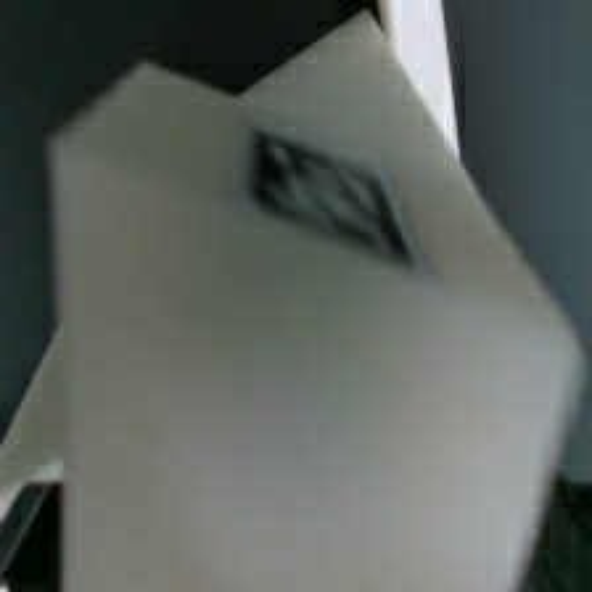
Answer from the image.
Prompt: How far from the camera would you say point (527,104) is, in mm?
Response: 214 mm

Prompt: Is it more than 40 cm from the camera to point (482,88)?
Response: no

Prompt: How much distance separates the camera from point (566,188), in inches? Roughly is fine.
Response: 9 in

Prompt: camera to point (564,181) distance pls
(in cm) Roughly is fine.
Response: 22 cm

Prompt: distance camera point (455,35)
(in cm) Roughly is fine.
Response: 20 cm

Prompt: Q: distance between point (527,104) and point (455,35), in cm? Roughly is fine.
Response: 4 cm

